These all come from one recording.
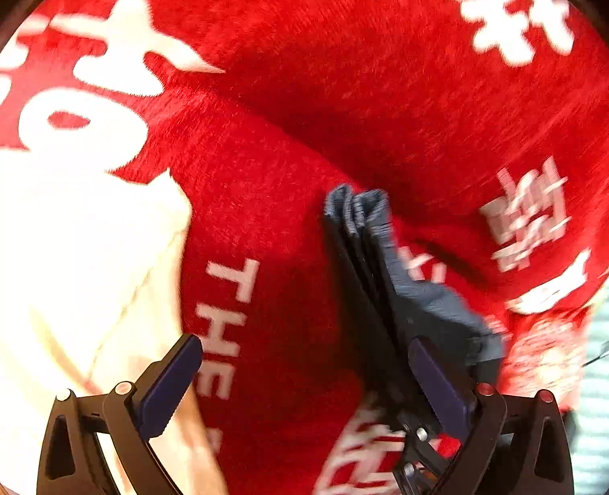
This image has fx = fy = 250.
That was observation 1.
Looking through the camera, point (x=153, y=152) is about 6.4 inches away.
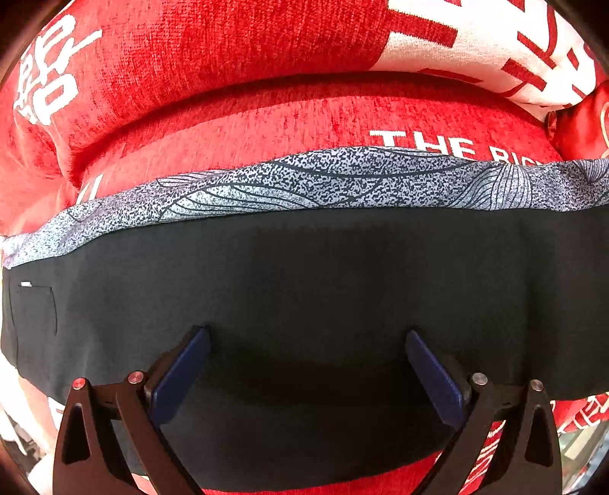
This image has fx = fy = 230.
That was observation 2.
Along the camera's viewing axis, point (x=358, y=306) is 5.2 inches out.
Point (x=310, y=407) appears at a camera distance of 4.4 inches.
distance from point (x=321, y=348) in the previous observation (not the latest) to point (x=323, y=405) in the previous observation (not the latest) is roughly 2.3 inches
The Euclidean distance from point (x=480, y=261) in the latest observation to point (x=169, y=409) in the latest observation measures 7.6 inches.
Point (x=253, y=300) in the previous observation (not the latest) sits 7.5 inches from the camera.
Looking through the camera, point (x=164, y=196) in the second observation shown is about 6.0 inches away.
